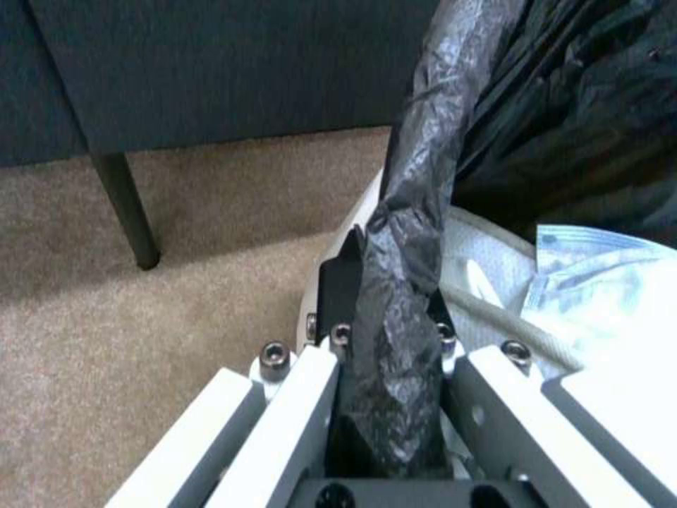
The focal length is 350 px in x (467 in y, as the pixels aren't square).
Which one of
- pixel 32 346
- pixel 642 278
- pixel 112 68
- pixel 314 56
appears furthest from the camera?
pixel 32 346

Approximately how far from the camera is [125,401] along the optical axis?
0.36 m

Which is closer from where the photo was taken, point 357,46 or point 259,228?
point 357,46

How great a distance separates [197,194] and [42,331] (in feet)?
0.66

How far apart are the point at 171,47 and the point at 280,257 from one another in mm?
273

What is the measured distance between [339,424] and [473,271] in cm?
14.7

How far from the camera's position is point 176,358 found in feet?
1.27

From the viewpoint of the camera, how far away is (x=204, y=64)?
224 millimetres

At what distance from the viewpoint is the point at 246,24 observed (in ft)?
0.70

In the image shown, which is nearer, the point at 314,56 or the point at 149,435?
the point at 314,56

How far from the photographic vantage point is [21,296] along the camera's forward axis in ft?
1.21

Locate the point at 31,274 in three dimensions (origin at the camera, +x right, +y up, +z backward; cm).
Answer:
(-33.7, -2.2, -37.8)

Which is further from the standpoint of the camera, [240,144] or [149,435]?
[240,144]

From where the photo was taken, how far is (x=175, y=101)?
23.5 centimetres

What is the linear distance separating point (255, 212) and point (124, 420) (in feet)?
0.77

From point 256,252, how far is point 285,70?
241 millimetres

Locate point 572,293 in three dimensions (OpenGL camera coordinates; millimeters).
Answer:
(129, -18, -185)

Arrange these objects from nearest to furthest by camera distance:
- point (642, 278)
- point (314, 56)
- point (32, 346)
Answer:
1. point (642, 278)
2. point (314, 56)
3. point (32, 346)

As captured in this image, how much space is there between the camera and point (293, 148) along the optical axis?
52.8 cm

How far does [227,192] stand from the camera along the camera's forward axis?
474 millimetres

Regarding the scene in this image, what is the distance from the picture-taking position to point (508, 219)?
22.4 centimetres

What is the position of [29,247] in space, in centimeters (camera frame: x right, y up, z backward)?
(-34.7, 0.1, -38.7)

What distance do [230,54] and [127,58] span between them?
6.0 centimetres
